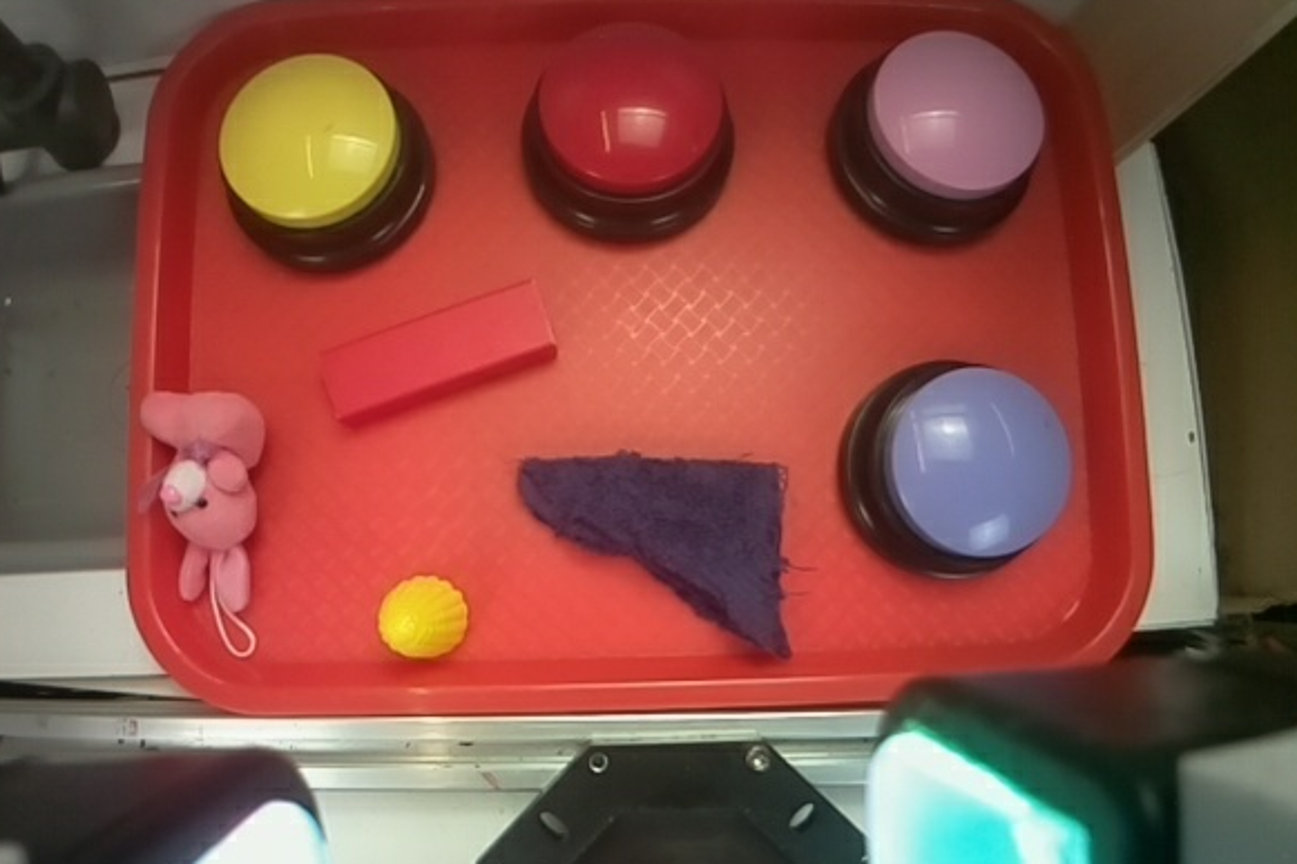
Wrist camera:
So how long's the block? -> 0.091 metres
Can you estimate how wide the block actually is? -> 0.031 metres
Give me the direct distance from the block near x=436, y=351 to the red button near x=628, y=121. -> 0.117 metres
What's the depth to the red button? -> 0.282 metres
